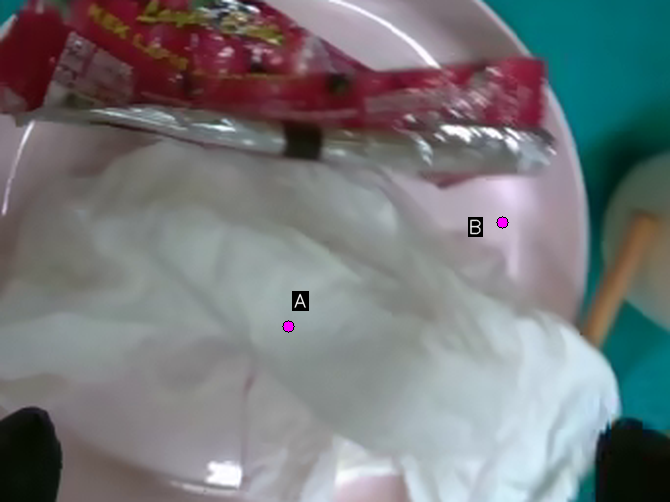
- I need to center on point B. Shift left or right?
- right
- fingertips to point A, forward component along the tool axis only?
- 0.051 metres
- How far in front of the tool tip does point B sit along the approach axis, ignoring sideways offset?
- 0.115 metres
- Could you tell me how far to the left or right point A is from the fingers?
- left by 0.009 metres
